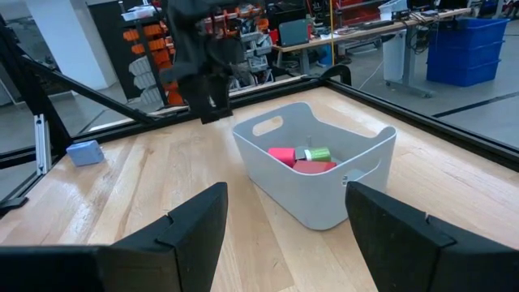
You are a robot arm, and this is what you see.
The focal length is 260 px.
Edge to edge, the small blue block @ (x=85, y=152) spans 64 mm.
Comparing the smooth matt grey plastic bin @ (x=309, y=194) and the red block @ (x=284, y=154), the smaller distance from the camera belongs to the smooth matt grey plastic bin.
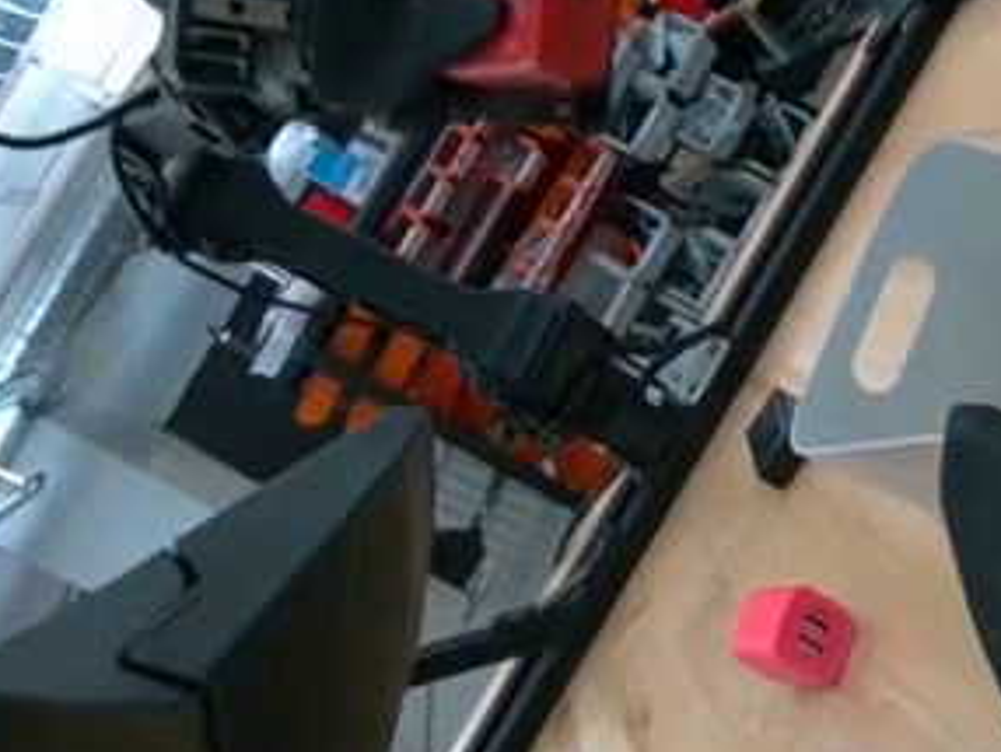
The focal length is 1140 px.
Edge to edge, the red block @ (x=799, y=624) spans 45 mm.
